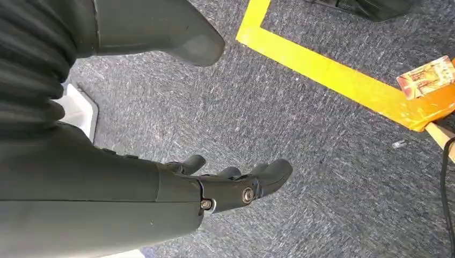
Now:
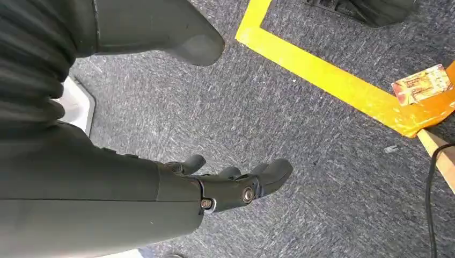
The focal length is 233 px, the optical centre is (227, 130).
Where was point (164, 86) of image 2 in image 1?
[166, 90]
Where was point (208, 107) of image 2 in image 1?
[211, 109]
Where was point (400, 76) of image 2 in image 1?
[404, 69]
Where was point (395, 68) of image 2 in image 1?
[400, 62]
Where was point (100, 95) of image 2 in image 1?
[103, 101]
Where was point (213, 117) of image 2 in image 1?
[217, 119]
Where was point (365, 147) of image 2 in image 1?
[372, 143]
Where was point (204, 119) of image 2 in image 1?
[207, 121]
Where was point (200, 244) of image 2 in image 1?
[207, 248]
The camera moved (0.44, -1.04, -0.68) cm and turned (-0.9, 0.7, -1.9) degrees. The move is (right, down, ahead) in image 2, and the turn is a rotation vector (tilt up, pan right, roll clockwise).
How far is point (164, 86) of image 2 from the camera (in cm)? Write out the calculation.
In image 1: (166, 90)
Lens distortion: small
Corrected for the turn = (166, 90) rotated by (0.9, -0.7, 1.9) degrees = (164, 84)
Shift in y = 84 - 86 = -2 px, too small to triangulate
Estimated depth: about 120.9 cm
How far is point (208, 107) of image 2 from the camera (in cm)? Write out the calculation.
In image 1: (211, 109)
Lens distortion: small
Corrected for the turn = (211, 109) rotated by (0.9, -0.7, 1.9) degrees = (209, 105)
Shift in y = 105 - 107 = -2 px, too small to triangulate
Estimated depth: about 106.0 cm
